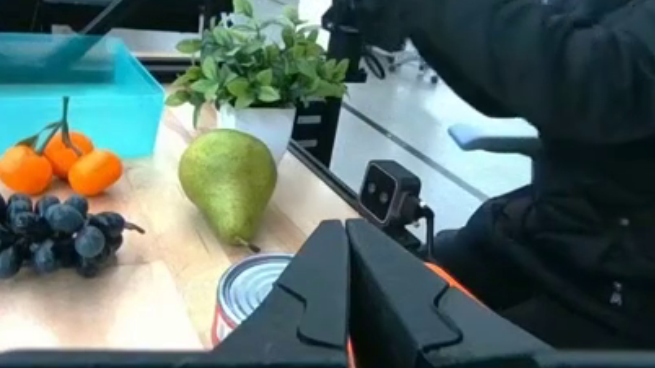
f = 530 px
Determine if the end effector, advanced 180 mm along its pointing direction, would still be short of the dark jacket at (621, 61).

yes

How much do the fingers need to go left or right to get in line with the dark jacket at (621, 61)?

253 mm to the right

